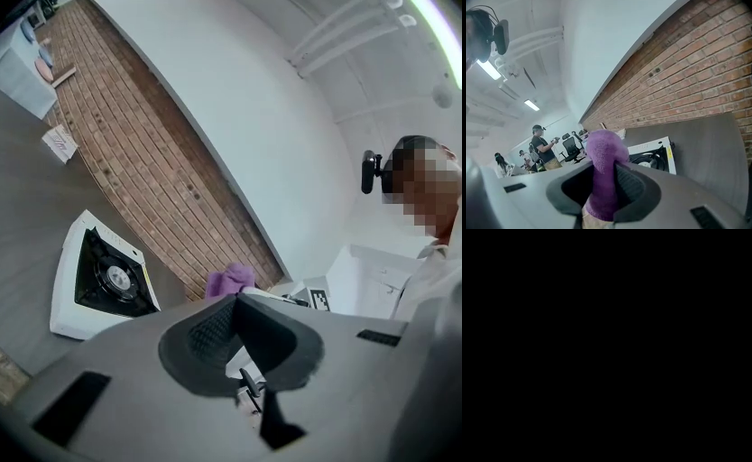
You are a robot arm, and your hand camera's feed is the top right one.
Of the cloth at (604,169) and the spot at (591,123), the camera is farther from the spot at (591,123).
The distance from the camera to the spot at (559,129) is 385 cm.
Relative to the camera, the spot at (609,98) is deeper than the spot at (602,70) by 39 cm.
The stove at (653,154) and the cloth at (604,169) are 34 cm apart.
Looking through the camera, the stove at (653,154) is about 32 cm away.
